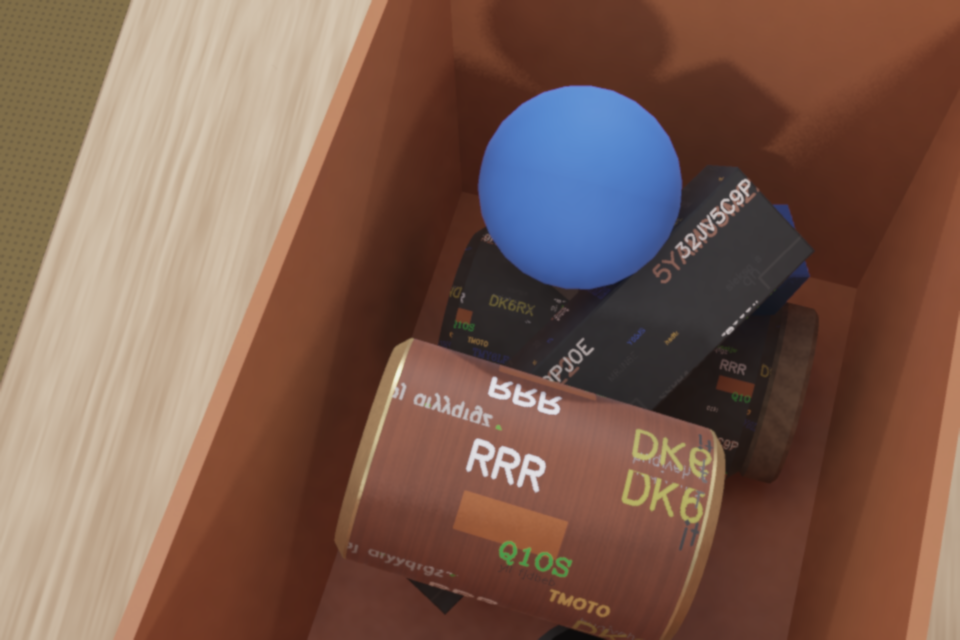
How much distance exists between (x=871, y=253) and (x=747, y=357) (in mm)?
107

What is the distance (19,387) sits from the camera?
0.62 meters

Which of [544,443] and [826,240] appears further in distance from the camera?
[826,240]

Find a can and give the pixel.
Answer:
(532,495)

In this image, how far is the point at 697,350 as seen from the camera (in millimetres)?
468

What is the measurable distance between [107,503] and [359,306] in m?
0.17

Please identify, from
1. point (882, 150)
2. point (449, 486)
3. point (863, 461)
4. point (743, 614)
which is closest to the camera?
point (449, 486)

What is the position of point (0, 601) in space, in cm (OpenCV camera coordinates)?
(-20.3, 11.9, 58.2)

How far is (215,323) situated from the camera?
0.64 m

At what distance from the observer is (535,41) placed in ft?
1.76

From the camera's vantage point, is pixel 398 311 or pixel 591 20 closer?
pixel 591 20

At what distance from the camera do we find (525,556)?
412 millimetres

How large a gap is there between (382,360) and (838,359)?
207 mm

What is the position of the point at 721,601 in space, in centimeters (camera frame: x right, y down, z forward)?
(10.1, 11.7, 57.3)

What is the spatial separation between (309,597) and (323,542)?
0.075 feet

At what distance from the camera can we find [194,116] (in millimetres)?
684

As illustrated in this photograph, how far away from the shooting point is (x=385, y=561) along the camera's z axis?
42.6 centimetres

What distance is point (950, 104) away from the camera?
498 millimetres
